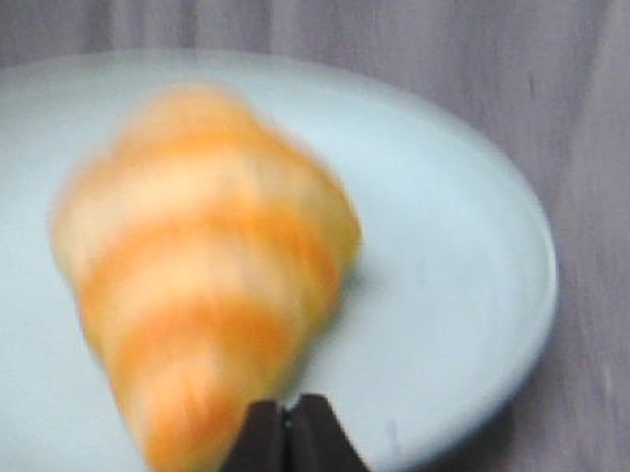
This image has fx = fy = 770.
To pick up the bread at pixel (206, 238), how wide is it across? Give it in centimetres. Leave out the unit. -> 8
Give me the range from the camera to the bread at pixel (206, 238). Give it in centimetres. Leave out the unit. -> 19
